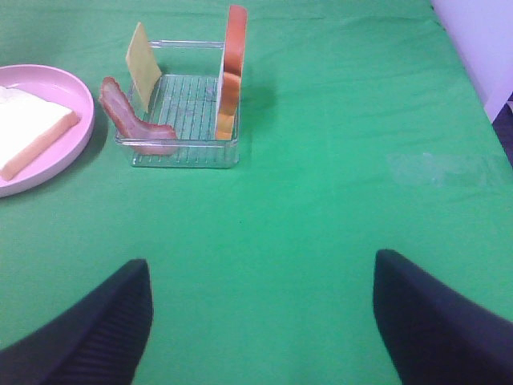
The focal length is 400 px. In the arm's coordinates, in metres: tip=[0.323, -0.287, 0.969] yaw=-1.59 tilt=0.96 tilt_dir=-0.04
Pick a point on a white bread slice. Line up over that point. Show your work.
White bread slice: pixel (33, 122)
Where the gripper would land: below the image
Gap right in the image ≈ -0.243 m
Gap up in the image ≈ 0.278 m
Image right, in the arm's axes = (cos(yaw), sin(yaw)) = (cos(-1.59), sin(-1.59)) = (-0.019, -1.000)
Image up, in the arm's axes = (-sin(yaw), cos(yaw)) = (1.000, -0.019)
Move = gap right * image right + gap up * image up = -0.243 * (-0.019, -1.000) + 0.278 * (1.000, -0.019) = (0.283, 0.238) m
Goal = tip + move = (0.323, -0.287) + (0.283, 0.238) = (0.606, -0.049) m
Length of the move = sqrt(0.283^2 + 0.238^2) = 0.370 m
Lined up before the move (within 0.02 m)? 0.370 >= 0.02, so no
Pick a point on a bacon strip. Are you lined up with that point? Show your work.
Bacon strip: pixel (113, 99)
Where the gripper would land: below the image
Gap right in the image ≈ -0.138 m
Gap up in the image ≈ 0.266 m
Image right, in the arm's axes = (cos(yaw), sin(yaw)) = (cos(-1.59), sin(-1.59)) = (-0.019, -1.000)
Image up, in the arm's axes = (-sin(yaw), cos(yaw)) = (1.000, -0.019)
Move = gap right * image right + gap up * image up = -0.138 * (-0.019, -1.000) + 0.266 * (1.000, -0.019) = (0.269, 0.133) m
Goal = tip + move = (0.323, -0.287) + (0.269, 0.133) = (0.592, -0.154) m
Length of the move = sqrt(0.269^2 + 0.133^2) = 0.300 m
Lined up (within 0.02 m)? 0.300 >= 0.02, so no
